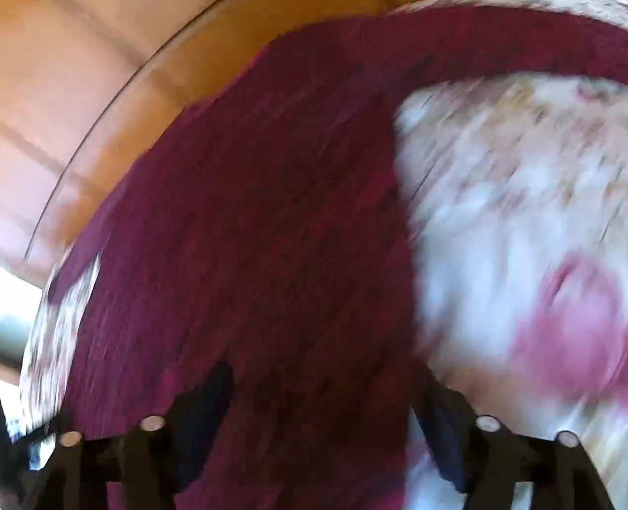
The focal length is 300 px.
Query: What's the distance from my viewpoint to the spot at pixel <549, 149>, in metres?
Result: 0.129 m
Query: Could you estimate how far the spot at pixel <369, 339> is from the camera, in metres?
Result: 0.134 m
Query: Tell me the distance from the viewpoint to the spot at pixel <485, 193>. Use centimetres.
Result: 13.8 cm
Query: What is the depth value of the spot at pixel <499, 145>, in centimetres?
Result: 14.8 cm
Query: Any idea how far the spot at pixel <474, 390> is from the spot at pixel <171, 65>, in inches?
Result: 23.5 in
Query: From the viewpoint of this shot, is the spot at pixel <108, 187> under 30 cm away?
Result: No
